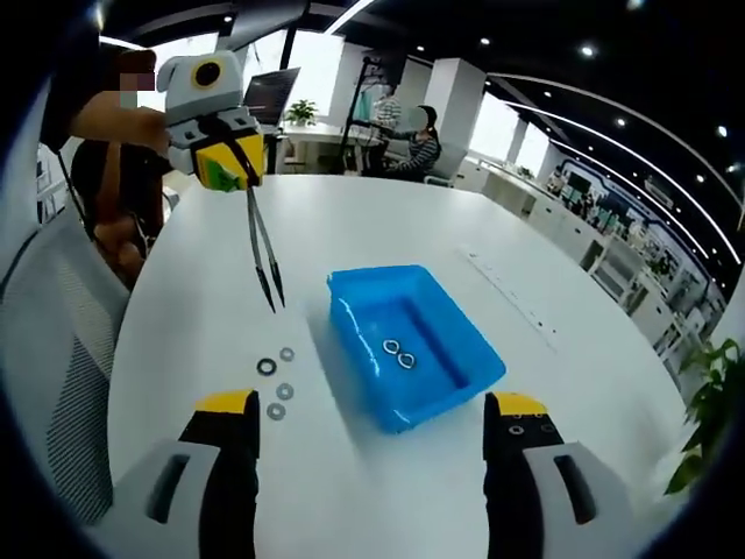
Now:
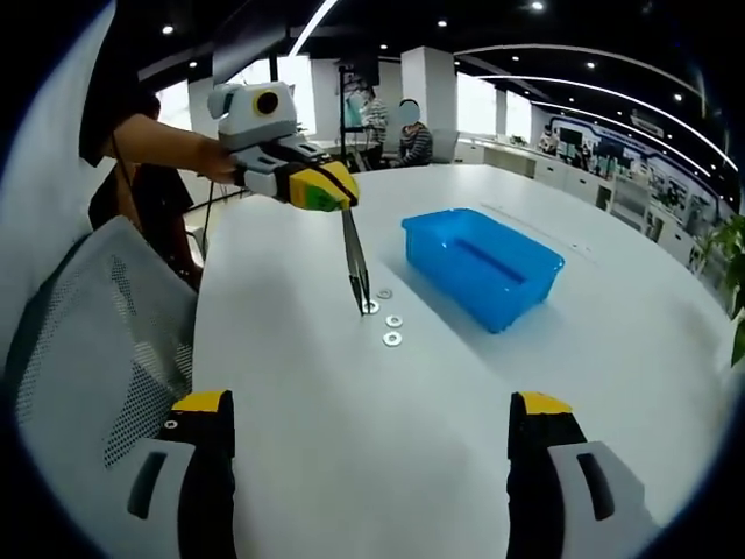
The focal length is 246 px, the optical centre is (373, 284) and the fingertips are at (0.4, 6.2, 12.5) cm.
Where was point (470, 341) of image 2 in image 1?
[359, 438]
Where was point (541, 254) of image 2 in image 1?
[485, 353]
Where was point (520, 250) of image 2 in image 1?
[464, 339]
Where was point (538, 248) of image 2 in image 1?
[483, 345]
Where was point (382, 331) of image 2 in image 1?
[269, 398]
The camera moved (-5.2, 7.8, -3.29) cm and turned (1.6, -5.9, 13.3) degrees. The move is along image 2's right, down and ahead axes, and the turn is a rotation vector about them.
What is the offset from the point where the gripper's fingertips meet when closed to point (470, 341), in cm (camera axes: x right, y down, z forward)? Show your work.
Same point in image 1: (359, 438)
Lens distortion: too large to triangulate
Depth by eye ≈ 20.2 cm
Right of the camera ≈ 8.6 cm
Down from the camera ≈ 5.1 cm
From the fingertips = (right, down, depth) - fingertips = (8.6, 5.1, 20.2) - (0.4, 6.2, 12.5) = (8.2, -1.1, 7.7) cm
If I closed now, would that point be between the fingertips? no
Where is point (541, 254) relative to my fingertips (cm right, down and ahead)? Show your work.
Same point in image 1: (485, 353)
Lens distortion: too large to triangulate
Depth by eye ≈ 23.4 cm
Right of the camera ≈ 19.3 cm
Down from the camera ≈ -3.5 cm
From the fingertips = (right, down, depth) - fingertips = (19.3, -3.5, 23.4) - (0.4, 6.2, 12.5) = (18.9, -9.7, 10.9) cm
If I closed now, would that point be between the fingertips? no
